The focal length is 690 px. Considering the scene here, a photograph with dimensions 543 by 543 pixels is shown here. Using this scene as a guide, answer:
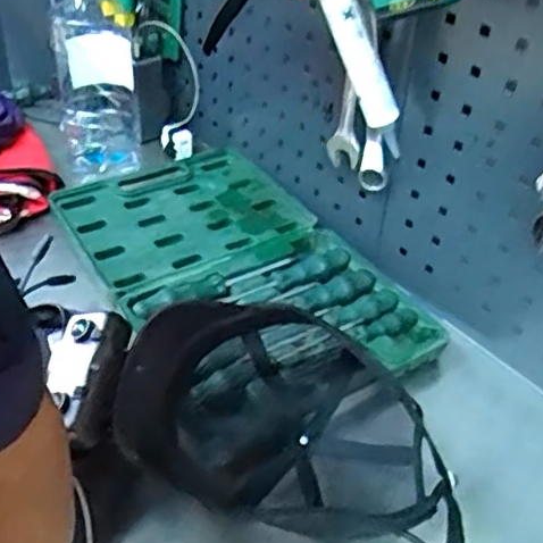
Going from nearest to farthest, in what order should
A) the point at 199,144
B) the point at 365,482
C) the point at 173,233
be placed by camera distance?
the point at 365,482
the point at 173,233
the point at 199,144

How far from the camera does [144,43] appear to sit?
95.0 cm

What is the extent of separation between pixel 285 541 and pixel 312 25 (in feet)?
1.679

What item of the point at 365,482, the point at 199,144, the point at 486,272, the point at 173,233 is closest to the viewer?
the point at 365,482

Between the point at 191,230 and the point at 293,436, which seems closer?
the point at 293,436

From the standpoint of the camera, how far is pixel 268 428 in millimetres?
600

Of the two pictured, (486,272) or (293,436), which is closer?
(293,436)

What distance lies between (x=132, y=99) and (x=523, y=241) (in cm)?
55.8

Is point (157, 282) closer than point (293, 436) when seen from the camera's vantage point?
No

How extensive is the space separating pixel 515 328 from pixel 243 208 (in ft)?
1.173

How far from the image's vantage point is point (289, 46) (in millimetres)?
789

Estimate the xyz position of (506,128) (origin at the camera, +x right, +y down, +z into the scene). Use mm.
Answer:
(208, -126, 608)

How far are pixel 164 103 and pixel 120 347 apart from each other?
0.547 metres

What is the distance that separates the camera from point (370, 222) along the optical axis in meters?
0.791

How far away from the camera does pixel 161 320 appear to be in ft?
1.858

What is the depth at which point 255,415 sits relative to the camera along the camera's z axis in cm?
61.9

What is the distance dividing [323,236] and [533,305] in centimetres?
24.8

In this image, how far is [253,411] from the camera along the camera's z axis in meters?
0.622

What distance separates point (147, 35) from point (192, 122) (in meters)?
0.135

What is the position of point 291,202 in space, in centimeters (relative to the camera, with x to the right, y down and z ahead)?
(2.5, -8.7, 86.7)

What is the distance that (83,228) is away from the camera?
2.626 ft

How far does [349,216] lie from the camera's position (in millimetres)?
814

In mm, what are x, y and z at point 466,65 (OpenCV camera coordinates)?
(176, -186, 613)
